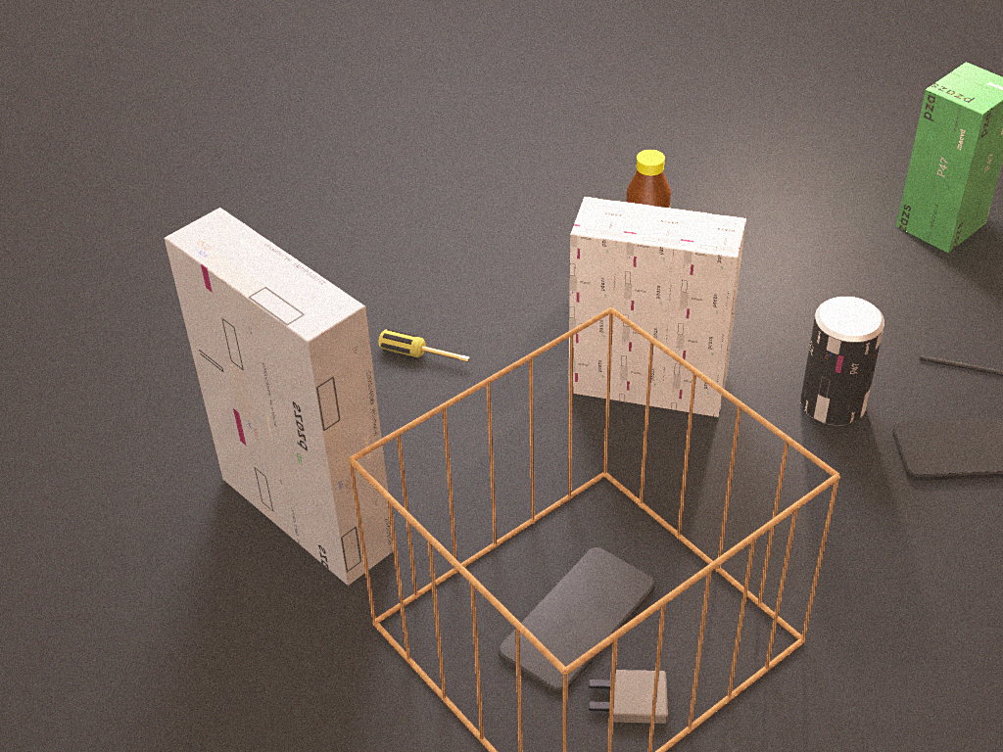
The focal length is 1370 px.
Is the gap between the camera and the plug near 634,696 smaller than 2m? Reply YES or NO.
YES

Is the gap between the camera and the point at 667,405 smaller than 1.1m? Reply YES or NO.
NO

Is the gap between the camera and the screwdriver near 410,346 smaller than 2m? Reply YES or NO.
YES

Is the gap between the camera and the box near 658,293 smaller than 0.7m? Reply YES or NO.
NO

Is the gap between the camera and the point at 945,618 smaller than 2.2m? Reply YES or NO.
YES

